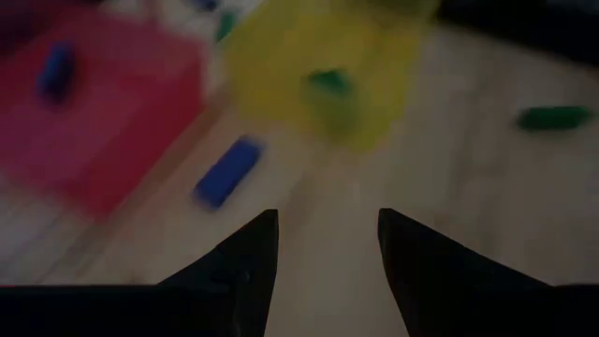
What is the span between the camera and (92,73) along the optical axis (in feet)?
1.125

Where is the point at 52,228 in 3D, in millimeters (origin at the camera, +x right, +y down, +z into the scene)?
(-202, 47, 243)

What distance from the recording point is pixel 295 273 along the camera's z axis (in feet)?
0.784

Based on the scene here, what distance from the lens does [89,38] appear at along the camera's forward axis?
1.029 ft

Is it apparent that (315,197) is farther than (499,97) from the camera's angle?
No

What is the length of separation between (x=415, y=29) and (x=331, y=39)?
0.367 feet

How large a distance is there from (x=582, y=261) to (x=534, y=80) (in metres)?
0.265

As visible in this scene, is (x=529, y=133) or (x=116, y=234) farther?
(x=529, y=133)

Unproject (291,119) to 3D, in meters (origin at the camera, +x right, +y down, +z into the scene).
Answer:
(-0.011, -0.055, 0.321)

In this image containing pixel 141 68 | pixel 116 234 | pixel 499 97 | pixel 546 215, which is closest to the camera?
pixel 116 234

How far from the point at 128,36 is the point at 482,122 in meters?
0.402

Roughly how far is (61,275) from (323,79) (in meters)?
0.306

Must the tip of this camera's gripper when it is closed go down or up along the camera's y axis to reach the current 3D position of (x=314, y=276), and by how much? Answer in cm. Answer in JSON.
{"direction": "down", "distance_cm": 6.4}

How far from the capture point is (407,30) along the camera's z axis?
16.32 inches

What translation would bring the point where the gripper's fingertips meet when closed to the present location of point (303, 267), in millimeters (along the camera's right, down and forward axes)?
(-8, 58, 133)

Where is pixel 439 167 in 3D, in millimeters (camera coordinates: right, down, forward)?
(143, -4, 313)

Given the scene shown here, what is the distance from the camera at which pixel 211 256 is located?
7.0 cm

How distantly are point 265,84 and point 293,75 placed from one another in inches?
3.46

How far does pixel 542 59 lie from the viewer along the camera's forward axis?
443mm

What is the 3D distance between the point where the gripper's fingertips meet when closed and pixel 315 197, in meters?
0.171

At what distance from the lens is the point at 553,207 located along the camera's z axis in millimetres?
295

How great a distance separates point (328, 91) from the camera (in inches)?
10.72

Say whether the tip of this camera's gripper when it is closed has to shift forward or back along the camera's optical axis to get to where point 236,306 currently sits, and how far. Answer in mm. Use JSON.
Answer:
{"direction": "back", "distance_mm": 49}

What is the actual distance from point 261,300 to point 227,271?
0.024 m

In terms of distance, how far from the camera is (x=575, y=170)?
12.80 inches

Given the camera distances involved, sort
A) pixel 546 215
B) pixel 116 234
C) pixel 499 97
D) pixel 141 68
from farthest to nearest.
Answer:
pixel 499 97 → pixel 141 68 → pixel 546 215 → pixel 116 234
